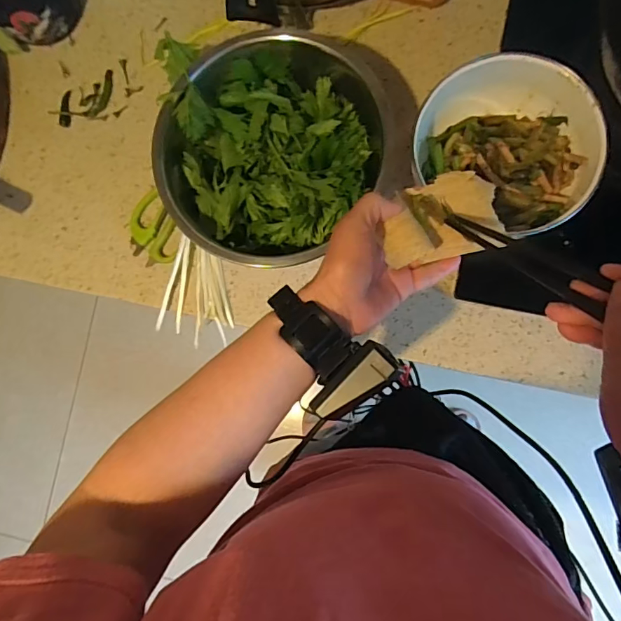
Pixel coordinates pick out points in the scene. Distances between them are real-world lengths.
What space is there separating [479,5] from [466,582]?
0.587 meters

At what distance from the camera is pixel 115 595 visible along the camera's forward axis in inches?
9.44

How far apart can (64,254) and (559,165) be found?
568mm

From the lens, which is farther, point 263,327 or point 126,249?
point 126,249

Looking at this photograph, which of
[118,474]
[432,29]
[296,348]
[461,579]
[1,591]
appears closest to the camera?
[1,591]

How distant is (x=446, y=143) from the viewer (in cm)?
51.4

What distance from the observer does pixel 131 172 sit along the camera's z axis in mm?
561

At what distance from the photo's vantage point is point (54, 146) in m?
0.579

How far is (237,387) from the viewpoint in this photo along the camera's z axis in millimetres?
324

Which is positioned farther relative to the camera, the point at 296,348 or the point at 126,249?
the point at 126,249

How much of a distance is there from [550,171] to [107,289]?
0.510 metres

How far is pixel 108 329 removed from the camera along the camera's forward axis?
1.344m

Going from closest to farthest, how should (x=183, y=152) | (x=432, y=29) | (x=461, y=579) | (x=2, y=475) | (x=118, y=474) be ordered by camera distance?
(x=461, y=579) < (x=118, y=474) < (x=183, y=152) < (x=432, y=29) < (x=2, y=475)

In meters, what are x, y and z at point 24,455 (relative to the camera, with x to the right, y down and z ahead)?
(-0.889, 0.449, 1.454)

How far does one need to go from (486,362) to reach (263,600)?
369mm

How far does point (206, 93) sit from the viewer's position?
491 mm

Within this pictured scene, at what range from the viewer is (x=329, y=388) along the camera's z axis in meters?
0.348

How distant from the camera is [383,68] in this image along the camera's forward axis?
54.8 centimetres

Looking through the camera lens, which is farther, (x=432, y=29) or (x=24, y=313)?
(x=24, y=313)

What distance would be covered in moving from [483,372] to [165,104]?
1.412 feet

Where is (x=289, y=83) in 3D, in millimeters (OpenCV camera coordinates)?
(-23, -242, 499)

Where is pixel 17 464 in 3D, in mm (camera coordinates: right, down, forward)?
(-901, 474, 1441)

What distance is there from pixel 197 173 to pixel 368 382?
30.1 centimetres
